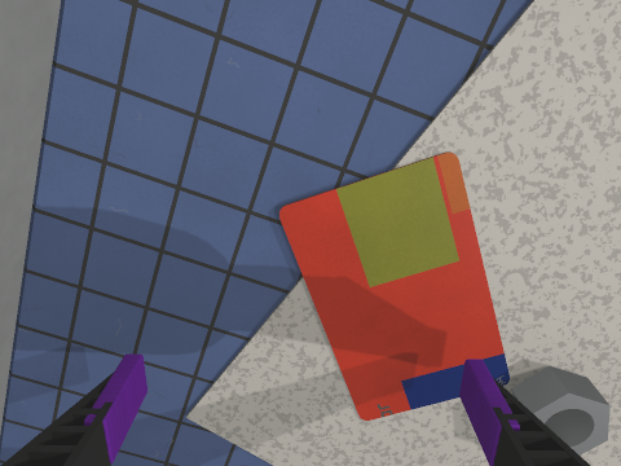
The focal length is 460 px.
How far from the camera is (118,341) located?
158 millimetres

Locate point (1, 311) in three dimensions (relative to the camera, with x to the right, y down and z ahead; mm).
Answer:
(-421, 107, 636)

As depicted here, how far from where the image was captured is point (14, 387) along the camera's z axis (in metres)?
0.166

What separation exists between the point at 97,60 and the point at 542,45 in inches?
4.60

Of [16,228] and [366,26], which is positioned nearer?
[366,26]

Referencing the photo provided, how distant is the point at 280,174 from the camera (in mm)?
134

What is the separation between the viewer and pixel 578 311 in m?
0.148

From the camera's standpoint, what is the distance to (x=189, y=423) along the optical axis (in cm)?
17.1

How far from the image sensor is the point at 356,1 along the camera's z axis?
0.117 m

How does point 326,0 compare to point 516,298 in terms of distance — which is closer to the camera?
point 326,0

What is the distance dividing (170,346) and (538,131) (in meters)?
0.133

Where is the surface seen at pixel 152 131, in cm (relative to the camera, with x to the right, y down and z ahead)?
(-4.5, -2.9, 13.1)

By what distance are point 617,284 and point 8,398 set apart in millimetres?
212

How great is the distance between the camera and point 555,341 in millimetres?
152

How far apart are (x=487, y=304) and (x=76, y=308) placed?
0.438 feet

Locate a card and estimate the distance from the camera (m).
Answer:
[399,284], 0.144 m

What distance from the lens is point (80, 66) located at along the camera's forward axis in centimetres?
12.5

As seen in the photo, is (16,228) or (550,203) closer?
(550,203)

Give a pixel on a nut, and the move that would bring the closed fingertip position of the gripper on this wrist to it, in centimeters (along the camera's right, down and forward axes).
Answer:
[562, 395], offset (8.1, 0.7, 0.1)
